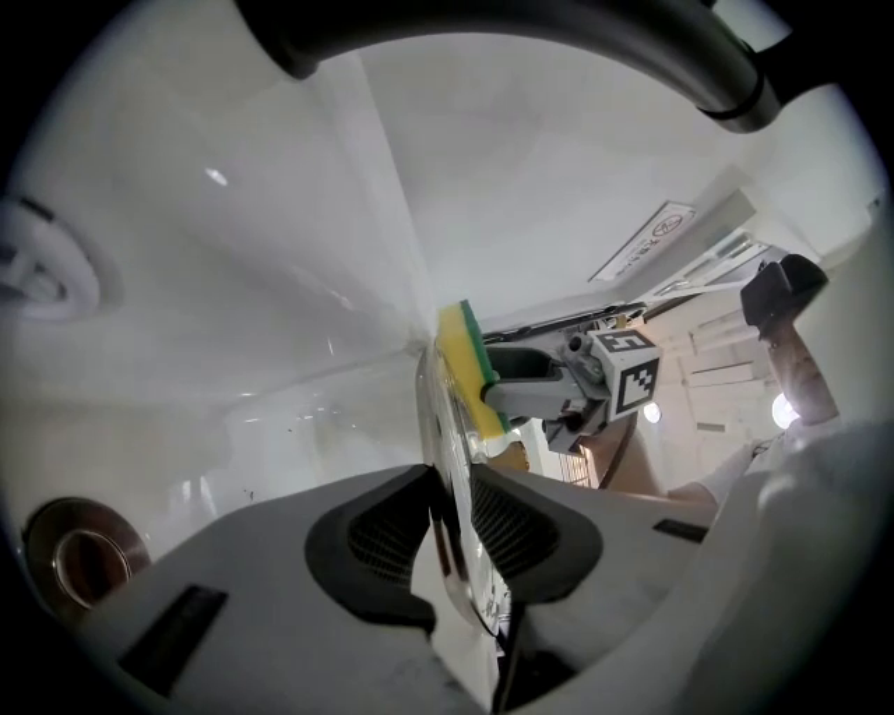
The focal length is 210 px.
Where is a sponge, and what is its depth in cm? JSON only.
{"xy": [461, 344], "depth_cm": 17.9}
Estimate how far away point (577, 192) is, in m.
0.172
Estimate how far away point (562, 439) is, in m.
0.206
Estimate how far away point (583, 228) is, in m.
0.233
